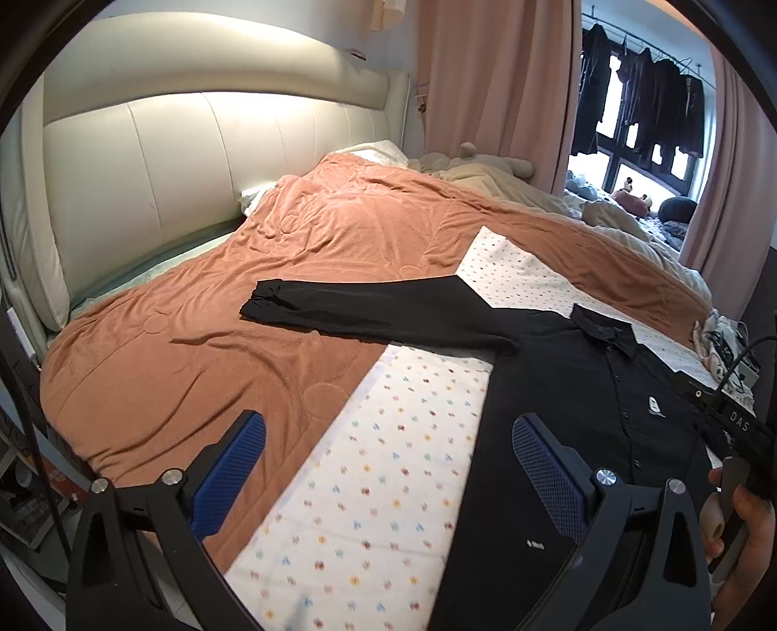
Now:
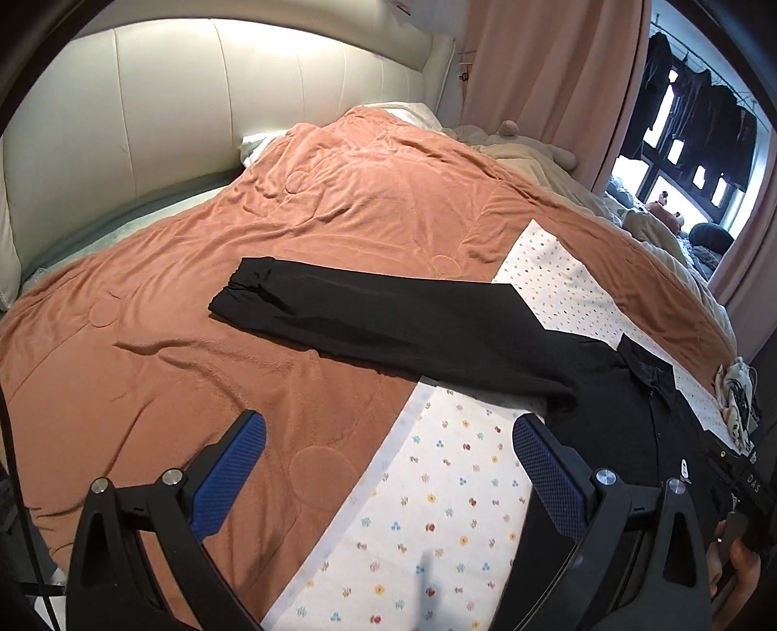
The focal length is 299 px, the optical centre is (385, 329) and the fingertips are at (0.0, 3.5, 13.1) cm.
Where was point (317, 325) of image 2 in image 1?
[317, 316]
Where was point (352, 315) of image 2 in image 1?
[340, 307]
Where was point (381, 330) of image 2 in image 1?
[360, 315]
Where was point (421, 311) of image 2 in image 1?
[389, 302]
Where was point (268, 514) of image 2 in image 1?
[290, 423]
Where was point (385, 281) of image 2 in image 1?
[364, 286]
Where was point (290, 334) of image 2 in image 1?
[299, 322]
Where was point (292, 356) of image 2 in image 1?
[301, 335]
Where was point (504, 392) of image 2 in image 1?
[455, 346]
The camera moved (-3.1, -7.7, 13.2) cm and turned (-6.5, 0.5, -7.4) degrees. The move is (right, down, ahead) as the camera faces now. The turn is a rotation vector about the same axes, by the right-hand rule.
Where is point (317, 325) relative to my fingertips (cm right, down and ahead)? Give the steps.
Same point in image 1: (317, 316)
Lens distortion: small
Corrected for the turn = (317, 316) rotated by (6.5, -0.5, 7.4) degrees = (318, 273)
Parallax in y = 273 - 325 = -52 px
Pixels from centre = 273 - 329 = -56 px
Depth = (focal length * move down - pixels from centre * move ahead) / parallax = (299 * (-7.7) - (-56) * 13.2) / (-52) = (-2302.3 - (-739.2)) / (-52) = -1563.1 / (-52) = 30.1 cm
Right of the camera = (x - centre x) * depth / focal length = (317 - 385) * 30.1 / 299 = -6.8 cm
Down from the camera = (y - centre y) * depth / focal length = (325 - 329) * 30.1 / 299 = -0.4 cm
Offset = (right, down, depth) - fingertips = (-6.8, -0.4, 30.1) - (0.0, 3.5, 13.1) = (-6.8, -3.9, 17.0) cm
Is that point where the fingertips would close? no
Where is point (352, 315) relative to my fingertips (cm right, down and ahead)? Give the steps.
Same point in image 1: (340, 307)
Lens distortion: small
Corrected for the turn = (340, 307) rotated by (6.5, -0.5, 7.4) degrees = (342, 267)
Parallax in y = 267 - 315 = -48 px
Pixels from centre = 267 - 329 = -62 px
Depth = (focal length * move down - pixels from centre * move ahead) / parallax = (299 * (-7.7) - (-62) * 13.2) / (-48) = (-2302.3 - (-818.4)) / (-48) = -1483.9 / (-48) = 30.9 cm
Right of the camera = (x - centre x) * depth / focal length = (352 - 385) * 30.9 / 299 = -3.4 cm
Down from the camera = (y - centre y) * depth / focal length = (315 - 329) * 30.9 / 299 = -1.4 cm
Offset = (right, down, depth) - fingertips = (-3.4, -1.4, 30.9) - (0.0, 3.5, 13.1) = (-3.4, -4.9, 17.8) cm
Is that point where the fingertips would close? no
